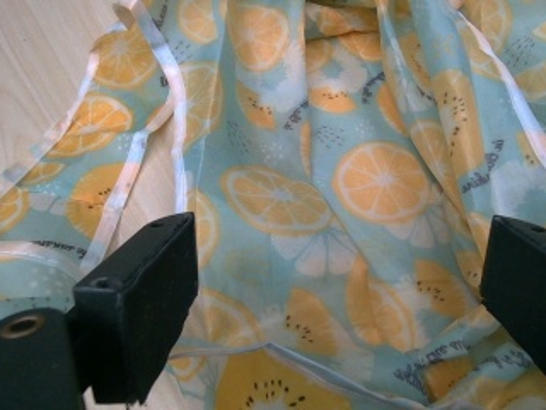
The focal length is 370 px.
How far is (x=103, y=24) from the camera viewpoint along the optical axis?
26.1cm

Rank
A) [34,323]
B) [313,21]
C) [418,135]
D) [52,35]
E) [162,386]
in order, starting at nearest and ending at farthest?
[34,323] → [162,386] → [418,135] → [313,21] → [52,35]

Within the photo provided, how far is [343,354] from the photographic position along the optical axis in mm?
133

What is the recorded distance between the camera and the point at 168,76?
0.18 m

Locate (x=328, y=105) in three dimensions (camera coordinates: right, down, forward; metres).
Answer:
(0.033, -0.059, 0.216)

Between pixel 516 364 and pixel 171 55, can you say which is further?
pixel 171 55

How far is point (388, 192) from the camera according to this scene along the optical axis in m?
0.19

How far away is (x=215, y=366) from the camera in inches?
4.43

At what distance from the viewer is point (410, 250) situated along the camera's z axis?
0.569ft

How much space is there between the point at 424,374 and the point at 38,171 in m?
0.20

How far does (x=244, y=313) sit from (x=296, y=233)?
3.6 cm

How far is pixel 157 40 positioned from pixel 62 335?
0.519ft

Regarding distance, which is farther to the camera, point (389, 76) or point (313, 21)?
point (313, 21)

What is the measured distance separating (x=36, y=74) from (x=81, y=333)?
233mm

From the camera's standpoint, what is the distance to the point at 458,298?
0.530 ft

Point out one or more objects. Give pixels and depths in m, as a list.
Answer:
- cloth (369, 180): 0.192 m

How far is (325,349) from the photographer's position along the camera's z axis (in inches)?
5.36

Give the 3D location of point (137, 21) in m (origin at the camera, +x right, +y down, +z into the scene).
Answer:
(-0.062, -0.084, 0.174)
